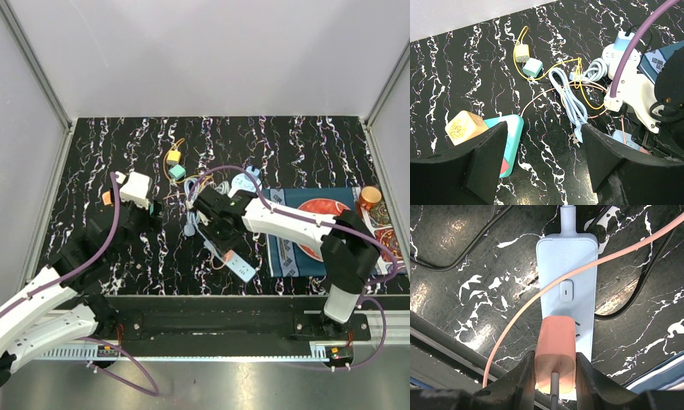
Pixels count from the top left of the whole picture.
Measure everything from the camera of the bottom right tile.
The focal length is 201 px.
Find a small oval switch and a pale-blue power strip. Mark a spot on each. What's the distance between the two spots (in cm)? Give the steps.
Small oval switch: pixel (566, 290), depth ≈ 15.0 cm
Pale-blue power strip: pixel (565, 261), depth ≈ 14.0 cm
Gap in the image plane ≈ 1.9 cm
Depth gap = 15.0 - 14.0 = 1.0 cm
Total distance = sqrt(gap in the image plane^2 + depth gap^2) = sqrt(1.9^2 + 1.0^2) = 2.1 cm
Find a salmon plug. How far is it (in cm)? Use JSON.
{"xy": [556, 340], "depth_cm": 13.4}
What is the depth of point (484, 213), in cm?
15.2
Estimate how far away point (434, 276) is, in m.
0.18
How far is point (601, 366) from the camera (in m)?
0.24
